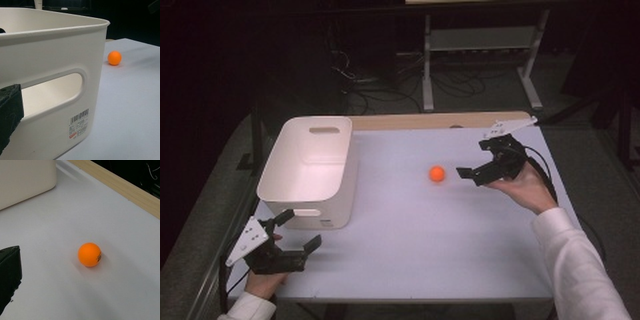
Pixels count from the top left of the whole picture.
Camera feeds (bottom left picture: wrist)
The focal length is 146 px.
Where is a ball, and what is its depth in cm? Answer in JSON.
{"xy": [89, 254], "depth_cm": 22.8}
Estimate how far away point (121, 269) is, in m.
0.244
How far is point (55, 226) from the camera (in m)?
0.310
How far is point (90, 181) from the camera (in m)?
0.410
